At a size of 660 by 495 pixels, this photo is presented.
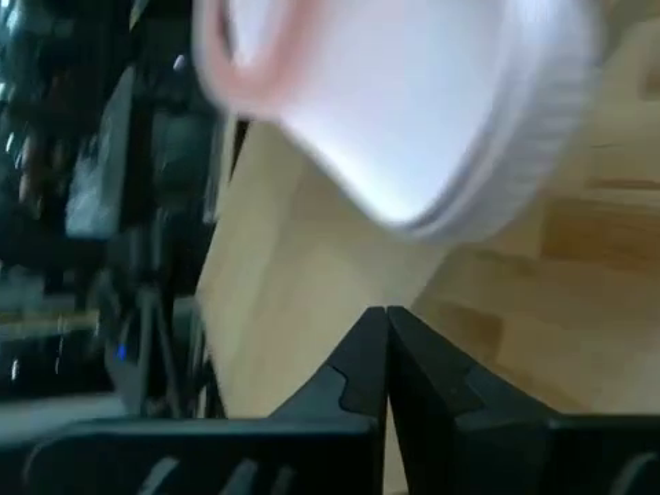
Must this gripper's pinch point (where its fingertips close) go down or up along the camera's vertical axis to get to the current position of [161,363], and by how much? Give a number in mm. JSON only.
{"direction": "down", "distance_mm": 246}

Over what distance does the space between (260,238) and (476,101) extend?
20.2 centimetres

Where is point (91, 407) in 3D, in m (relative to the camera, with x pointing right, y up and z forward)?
(-1.640, -1.105, 3.114)

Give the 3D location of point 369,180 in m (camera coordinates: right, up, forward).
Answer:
(0.012, 0.020, 0.133)

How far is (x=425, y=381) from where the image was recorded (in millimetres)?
70

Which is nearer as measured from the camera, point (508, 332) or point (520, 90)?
point (520, 90)

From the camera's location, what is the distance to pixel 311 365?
0.733 feet

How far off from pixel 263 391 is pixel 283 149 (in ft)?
0.464

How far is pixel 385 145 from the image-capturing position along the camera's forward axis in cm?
12.9

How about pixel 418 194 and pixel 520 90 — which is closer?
pixel 520 90

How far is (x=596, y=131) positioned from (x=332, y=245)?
0.176 meters

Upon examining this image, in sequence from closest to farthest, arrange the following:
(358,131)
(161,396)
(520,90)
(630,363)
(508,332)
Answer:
(520,90) → (358,131) → (630,363) → (508,332) → (161,396)

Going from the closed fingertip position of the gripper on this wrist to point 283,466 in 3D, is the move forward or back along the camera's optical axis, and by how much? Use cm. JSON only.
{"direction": "back", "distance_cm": 7.3}

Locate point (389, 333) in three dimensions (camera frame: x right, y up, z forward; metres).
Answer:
(0.012, -0.017, 0.089)

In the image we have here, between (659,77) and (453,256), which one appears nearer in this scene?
(659,77)

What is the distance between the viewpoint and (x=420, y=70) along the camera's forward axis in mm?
120

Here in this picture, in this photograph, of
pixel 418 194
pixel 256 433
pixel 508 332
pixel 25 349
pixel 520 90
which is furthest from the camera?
pixel 25 349

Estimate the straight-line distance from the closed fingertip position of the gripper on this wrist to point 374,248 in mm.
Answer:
80

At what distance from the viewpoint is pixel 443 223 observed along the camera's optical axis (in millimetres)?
114

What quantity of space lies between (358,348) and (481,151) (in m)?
0.054

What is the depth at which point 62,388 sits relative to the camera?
10.131ft

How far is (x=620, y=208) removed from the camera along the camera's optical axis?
24.1 cm

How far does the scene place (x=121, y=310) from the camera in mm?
1087

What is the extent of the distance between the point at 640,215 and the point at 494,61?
7.48 inches

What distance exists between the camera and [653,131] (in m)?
0.229

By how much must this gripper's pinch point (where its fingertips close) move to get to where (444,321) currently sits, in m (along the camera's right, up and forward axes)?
(0.075, -0.039, 0.237)
